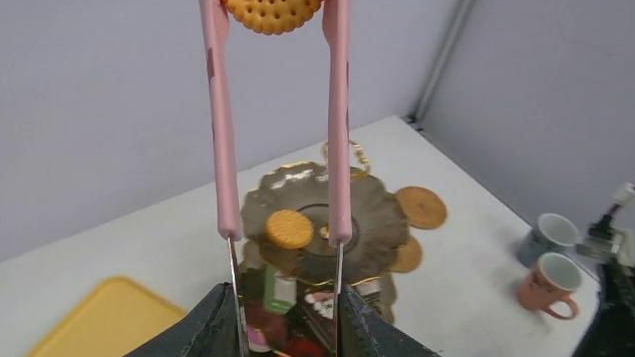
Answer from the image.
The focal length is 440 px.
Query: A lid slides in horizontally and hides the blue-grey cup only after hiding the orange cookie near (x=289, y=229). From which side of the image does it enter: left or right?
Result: left
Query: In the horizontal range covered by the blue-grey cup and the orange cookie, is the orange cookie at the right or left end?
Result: left
